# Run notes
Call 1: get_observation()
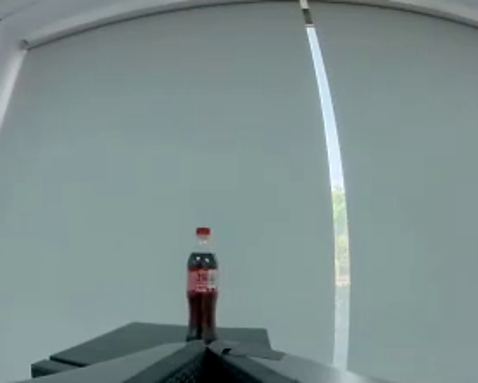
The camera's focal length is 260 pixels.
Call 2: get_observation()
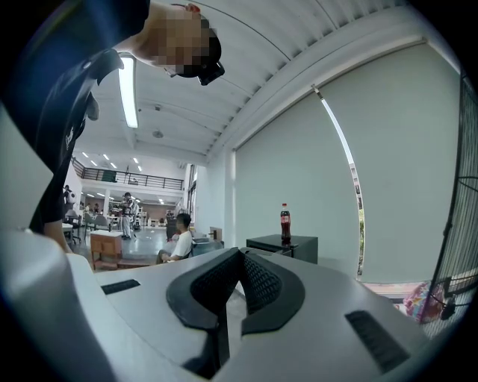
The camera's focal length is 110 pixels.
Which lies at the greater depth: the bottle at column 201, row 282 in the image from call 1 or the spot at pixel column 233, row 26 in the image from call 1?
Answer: the spot at pixel column 233, row 26 in the image from call 1
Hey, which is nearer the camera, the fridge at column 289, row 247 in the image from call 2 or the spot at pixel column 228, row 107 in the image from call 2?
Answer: the fridge at column 289, row 247 in the image from call 2
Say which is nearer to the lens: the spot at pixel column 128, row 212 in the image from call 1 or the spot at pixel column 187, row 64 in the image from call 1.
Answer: the spot at pixel column 128, row 212 in the image from call 1
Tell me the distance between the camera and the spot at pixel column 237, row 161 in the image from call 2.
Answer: 212.5 cm
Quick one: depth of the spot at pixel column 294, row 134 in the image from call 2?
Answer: 113.7 cm
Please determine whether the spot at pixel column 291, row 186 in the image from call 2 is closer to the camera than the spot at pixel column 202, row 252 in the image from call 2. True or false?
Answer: true
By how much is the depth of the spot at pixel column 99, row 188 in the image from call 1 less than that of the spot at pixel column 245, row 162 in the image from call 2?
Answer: 86.8 cm
